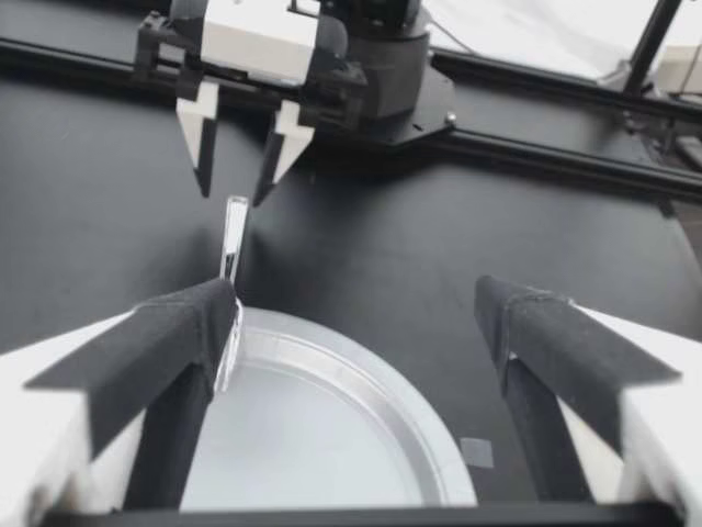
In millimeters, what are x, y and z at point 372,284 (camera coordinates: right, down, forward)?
(0, 17, 486)

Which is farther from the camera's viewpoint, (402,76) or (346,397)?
(402,76)

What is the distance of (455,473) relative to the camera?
1.204 feet

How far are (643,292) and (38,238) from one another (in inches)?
17.15

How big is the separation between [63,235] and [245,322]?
0.15m

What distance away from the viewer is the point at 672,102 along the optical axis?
0.78 metres

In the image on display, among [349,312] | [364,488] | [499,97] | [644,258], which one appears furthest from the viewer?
[499,97]

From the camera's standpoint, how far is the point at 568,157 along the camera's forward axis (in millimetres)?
643

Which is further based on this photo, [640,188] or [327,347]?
[640,188]

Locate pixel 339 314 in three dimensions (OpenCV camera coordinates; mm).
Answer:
(-22, 36, 459)

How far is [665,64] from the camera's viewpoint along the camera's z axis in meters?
0.79

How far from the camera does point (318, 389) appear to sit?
0.41 meters

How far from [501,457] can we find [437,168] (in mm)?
285

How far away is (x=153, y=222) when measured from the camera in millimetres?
491

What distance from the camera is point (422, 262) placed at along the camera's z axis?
0.51m

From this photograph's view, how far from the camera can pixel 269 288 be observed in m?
0.46

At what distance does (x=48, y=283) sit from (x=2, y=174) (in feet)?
0.39
